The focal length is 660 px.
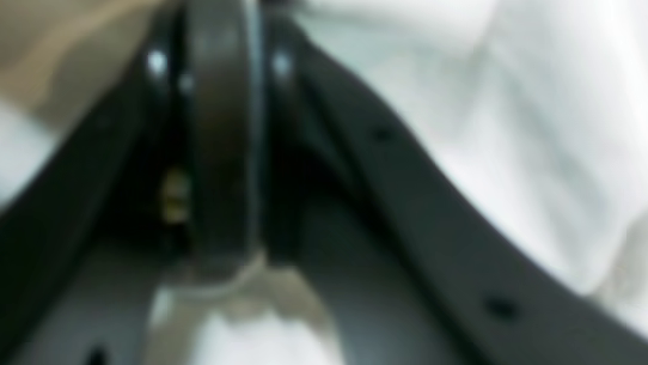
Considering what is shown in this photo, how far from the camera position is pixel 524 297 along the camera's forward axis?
0.066m

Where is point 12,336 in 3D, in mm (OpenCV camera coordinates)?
(-26, 13, 55)

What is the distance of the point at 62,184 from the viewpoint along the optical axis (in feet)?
0.241

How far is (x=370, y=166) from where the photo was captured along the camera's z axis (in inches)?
3.14

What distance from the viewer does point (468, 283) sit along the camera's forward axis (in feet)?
0.218

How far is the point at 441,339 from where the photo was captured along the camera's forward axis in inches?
2.51

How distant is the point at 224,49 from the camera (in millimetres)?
90

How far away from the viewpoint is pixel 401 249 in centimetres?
7.0

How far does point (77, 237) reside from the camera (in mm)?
67

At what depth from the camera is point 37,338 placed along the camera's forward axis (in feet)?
0.185
